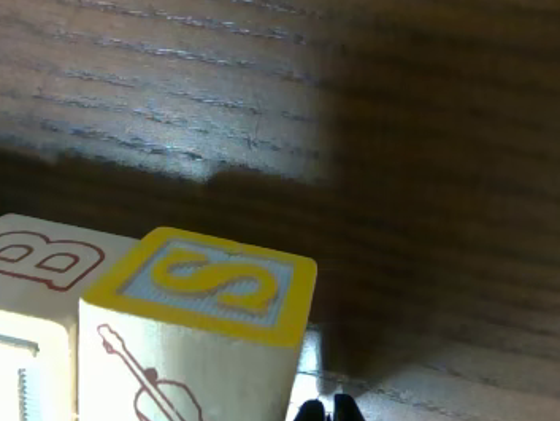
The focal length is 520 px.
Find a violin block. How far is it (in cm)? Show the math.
Location: (194, 315)
Endpoints: (82, 342), (291, 388)
Span in the image = √((291 − 82)² + (388 − 342)²) = 214 px
True span ≈ 3.0 cm
Depth = focal length × true span ÷ span in the image = 520 × 3.0 ÷ 214 = 7.3 cm
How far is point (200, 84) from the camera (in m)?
0.084
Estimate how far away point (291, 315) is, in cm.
7.6
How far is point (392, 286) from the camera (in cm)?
9.3
